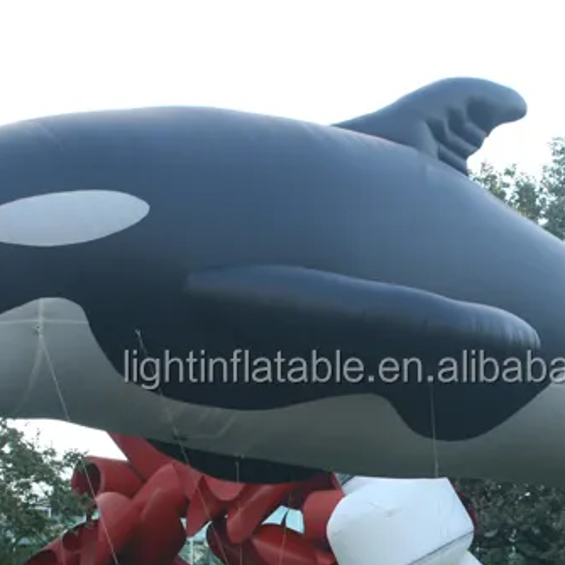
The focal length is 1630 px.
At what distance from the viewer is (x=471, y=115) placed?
1037cm

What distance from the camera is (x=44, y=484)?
96.7ft

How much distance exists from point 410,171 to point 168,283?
1.81 metres

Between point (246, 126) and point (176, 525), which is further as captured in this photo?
point (176, 525)

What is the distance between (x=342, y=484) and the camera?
967 inches

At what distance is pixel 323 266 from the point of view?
8961 mm

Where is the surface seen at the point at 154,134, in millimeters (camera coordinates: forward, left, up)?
(9237, 709, 823)

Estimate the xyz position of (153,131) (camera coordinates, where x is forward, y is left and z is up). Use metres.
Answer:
(9.26, 0.72, 0.84)

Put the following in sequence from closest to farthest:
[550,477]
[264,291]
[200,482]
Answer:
[264,291] < [550,477] < [200,482]

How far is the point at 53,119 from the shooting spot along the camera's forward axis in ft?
30.8

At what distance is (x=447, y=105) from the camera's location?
10.3 meters

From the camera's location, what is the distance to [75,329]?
878 cm

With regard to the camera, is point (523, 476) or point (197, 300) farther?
point (523, 476)

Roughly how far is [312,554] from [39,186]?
1844 centimetres

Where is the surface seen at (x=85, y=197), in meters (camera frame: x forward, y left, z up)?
(8.86, 1.05, 0.45)

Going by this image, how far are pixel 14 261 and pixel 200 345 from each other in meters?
1.07

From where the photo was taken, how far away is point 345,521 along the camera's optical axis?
21432 millimetres

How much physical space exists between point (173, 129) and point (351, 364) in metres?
1.69

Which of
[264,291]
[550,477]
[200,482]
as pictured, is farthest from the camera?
[200,482]

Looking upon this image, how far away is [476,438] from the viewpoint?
9743 mm

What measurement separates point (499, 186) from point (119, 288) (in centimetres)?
2723

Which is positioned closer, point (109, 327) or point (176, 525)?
point (109, 327)

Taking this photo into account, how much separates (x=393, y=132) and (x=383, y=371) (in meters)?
1.84
